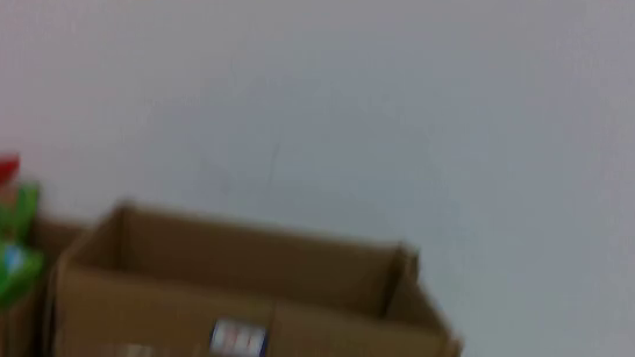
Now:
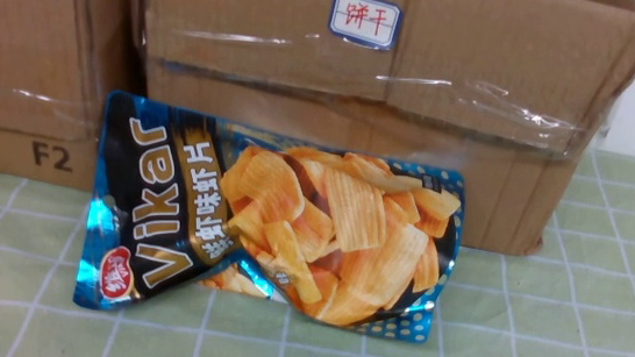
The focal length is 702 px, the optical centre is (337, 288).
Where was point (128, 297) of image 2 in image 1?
out of view
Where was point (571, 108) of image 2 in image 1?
out of view
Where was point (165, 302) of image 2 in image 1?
out of view
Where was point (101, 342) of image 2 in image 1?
out of view
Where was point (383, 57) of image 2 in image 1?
out of view
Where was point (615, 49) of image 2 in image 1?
out of view
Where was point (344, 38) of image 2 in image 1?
out of view
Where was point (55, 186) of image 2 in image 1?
out of view
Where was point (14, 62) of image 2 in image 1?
out of view
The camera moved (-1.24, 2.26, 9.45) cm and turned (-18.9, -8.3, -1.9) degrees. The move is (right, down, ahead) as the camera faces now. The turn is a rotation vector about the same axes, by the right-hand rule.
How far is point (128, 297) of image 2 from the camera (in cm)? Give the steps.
Match in image 1: out of view, so can't triangulate
Depth by eye: about 40.8 cm
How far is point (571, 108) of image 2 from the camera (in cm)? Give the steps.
Match in image 1: out of view, so can't triangulate
Depth by eye: about 40.8 cm
